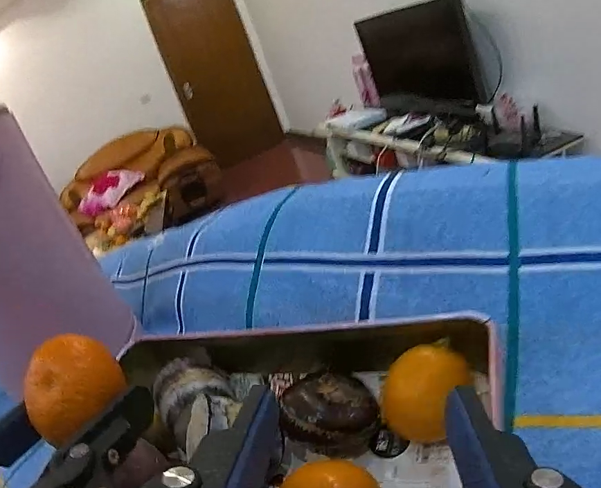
For this photo, is the spot at pixel (x=24, y=120) or the spot at pixel (x=509, y=94) closer to the camera?
Answer:
The spot at pixel (x=509, y=94)
Checking: how far is the spot at pixel (x=122, y=76) from the spot at pixel (x=181, y=318)? (in meters)
Answer:
Around 4.23 m
Which is the more distant of the spot at pixel (x=181, y=318) and the spot at pixel (x=118, y=160)?
Answer:
The spot at pixel (x=118, y=160)
